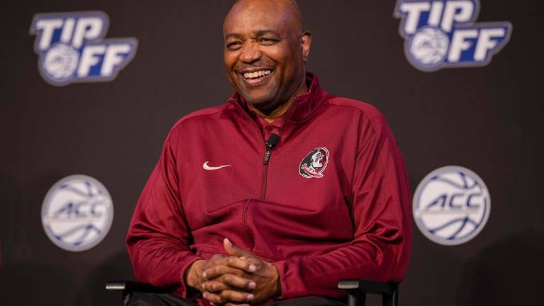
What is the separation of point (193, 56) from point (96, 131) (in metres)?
0.64

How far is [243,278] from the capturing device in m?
4.43

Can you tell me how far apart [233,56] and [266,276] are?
1.14 m

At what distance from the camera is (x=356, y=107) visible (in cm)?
527

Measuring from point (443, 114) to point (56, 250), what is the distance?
6.92ft

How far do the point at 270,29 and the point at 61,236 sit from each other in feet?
9.26

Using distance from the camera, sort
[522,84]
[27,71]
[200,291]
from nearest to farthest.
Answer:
[200,291]
[522,84]
[27,71]

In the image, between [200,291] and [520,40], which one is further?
[520,40]

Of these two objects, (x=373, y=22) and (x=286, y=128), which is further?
(x=373, y=22)

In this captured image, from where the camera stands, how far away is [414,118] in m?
7.07

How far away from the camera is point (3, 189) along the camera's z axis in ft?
26.2

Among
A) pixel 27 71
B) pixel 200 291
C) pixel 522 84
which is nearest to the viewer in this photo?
pixel 200 291

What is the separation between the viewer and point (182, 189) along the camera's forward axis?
17.5ft

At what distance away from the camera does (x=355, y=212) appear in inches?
195

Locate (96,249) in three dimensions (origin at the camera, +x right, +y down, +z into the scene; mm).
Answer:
(-861, 474, 7695)

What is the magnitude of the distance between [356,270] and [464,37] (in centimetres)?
262

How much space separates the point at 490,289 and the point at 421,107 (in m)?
0.90

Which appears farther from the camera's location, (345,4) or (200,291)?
(345,4)

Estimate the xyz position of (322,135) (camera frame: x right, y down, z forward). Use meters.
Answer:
(0.16, -0.06, 5.15)

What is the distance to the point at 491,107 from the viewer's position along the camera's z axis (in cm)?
690

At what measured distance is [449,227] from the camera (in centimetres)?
683

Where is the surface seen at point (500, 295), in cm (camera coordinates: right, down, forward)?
(98, 61, 671)

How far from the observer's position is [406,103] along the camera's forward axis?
7.10 metres
